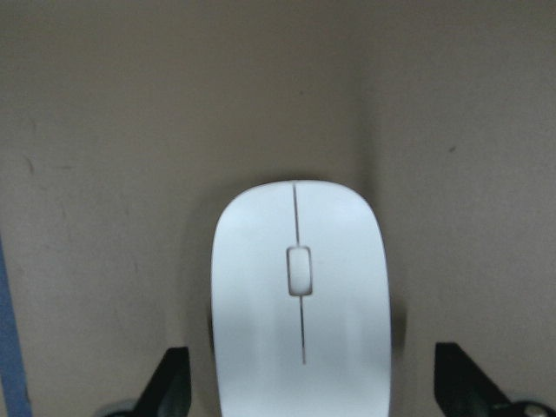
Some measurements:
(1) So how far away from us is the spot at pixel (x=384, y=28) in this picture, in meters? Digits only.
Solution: 0.134
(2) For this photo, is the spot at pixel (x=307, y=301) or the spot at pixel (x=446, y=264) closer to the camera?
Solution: spot at pixel (x=307, y=301)
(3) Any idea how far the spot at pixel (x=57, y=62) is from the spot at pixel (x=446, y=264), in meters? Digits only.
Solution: 0.154
